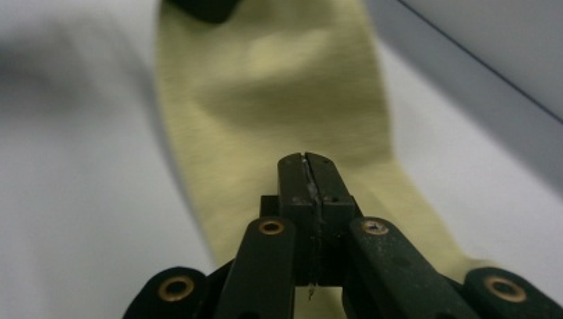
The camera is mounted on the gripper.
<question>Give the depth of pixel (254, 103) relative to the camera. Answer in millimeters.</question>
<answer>109</answer>
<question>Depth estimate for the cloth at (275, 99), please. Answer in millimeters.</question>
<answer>107</answer>
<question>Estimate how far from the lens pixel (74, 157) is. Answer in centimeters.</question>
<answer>13.2</answer>
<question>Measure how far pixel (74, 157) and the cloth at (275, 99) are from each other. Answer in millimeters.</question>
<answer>95</answer>
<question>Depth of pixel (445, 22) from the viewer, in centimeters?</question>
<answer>15.1</answer>
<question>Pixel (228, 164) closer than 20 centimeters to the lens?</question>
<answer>yes</answer>
